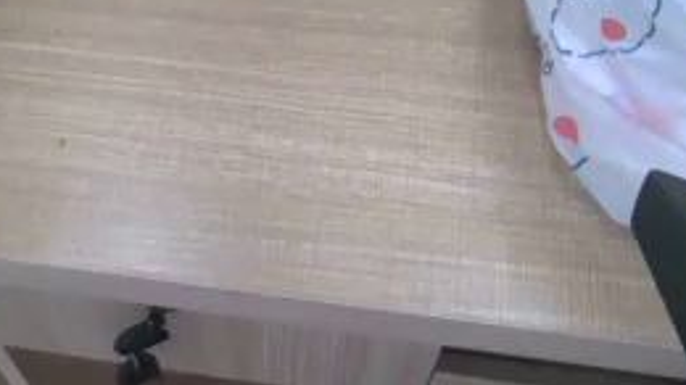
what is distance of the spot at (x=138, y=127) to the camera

About 40.6 cm.

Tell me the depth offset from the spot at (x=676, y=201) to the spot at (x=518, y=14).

About 34.0 cm.

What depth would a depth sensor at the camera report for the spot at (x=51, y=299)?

About 40.5 cm.

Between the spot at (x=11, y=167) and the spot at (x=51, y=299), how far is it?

About 6.8 cm.

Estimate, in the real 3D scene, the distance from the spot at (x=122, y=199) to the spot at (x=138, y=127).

About 4.1 cm.

